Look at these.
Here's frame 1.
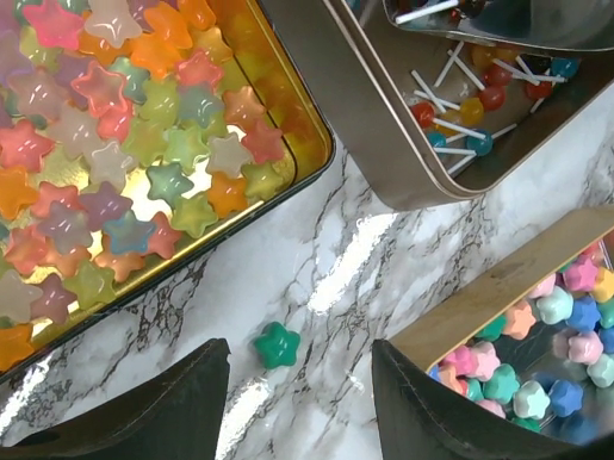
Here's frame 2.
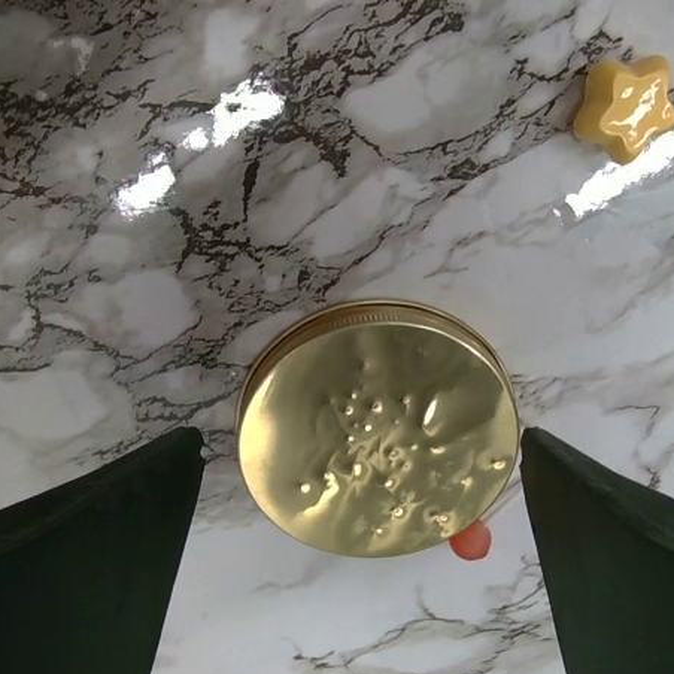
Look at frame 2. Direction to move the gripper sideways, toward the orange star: right.
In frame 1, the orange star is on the left.
